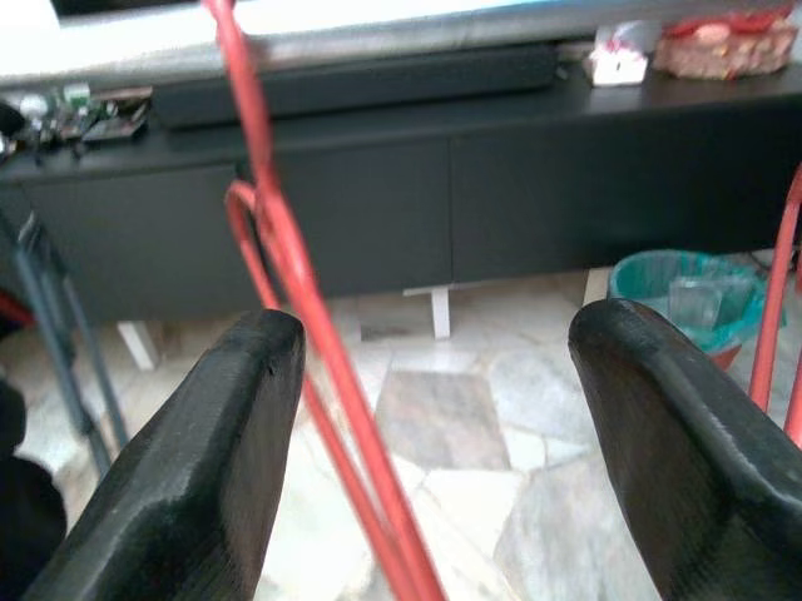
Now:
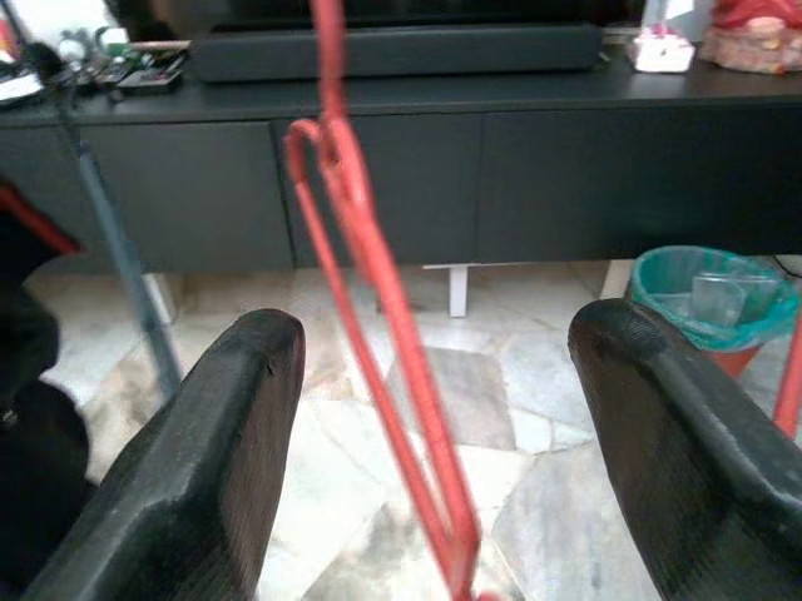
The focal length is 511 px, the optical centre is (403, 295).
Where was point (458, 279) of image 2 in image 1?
[439, 301]
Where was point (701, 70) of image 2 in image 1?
[656, 81]
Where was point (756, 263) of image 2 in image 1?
[729, 262]
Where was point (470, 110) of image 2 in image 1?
[434, 137]
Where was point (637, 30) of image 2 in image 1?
[591, 45]
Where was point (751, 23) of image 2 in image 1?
[699, 31]
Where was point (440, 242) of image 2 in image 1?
[417, 267]
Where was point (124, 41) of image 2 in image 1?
[86, 93]
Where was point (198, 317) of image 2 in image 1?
[182, 361]
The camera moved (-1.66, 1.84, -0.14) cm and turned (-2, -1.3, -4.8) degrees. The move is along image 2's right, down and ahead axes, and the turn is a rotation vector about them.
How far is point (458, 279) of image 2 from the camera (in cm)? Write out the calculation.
Match in image 1: (439, 301)
Lens distortion: small
Corrected for the turn = (439, 301) rotated by (2, 1.3, 4.8) degrees = (451, 287)
Parallax in y = 287 − 279 = 8 px, too small to triangulate
Depth ≈ 115.4 cm
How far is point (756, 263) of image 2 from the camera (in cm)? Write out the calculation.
Match in image 1: (729, 262)
Lens distortion: small
Corrected for the turn = (729, 262) rotated by (2, 1.3, 4.8) degrees = (749, 272)
Parallax in y = 272 − 263 = 9 px, too small to triangulate
Depth ≈ 92.8 cm
